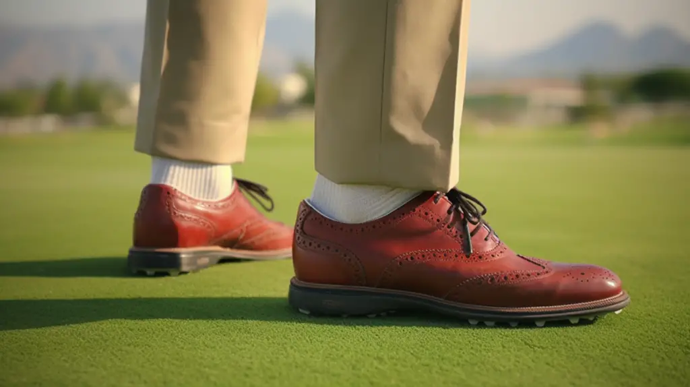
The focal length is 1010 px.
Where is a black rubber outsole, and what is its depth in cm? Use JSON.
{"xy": [436, 305], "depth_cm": 89.5}
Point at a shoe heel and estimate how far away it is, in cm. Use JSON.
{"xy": [337, 301], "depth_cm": 89.9}
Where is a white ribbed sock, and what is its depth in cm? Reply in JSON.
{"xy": [357, 201], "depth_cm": 91.3}
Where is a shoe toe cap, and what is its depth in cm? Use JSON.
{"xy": [585, 283], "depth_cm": 87.7}
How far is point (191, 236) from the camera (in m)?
1.13
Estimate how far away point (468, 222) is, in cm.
91.4
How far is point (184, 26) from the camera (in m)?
1.13
